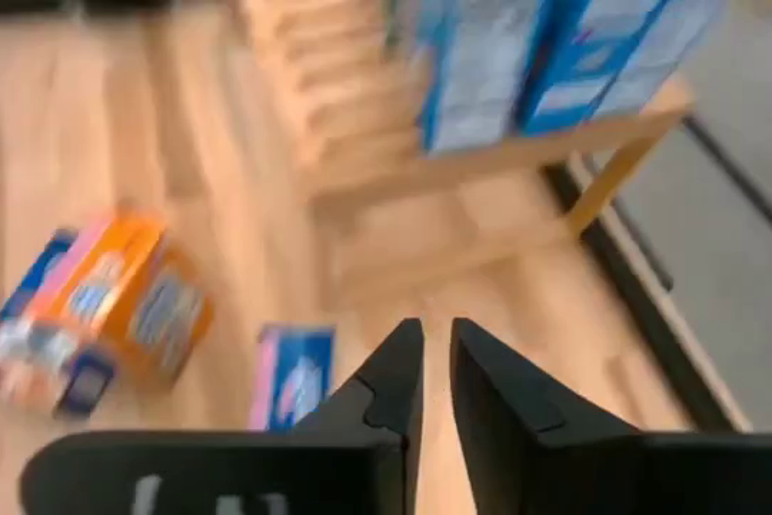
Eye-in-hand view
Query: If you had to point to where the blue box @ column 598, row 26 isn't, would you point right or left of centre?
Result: left
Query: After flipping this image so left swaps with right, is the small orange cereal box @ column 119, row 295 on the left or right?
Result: right
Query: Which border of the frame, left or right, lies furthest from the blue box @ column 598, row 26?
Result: left
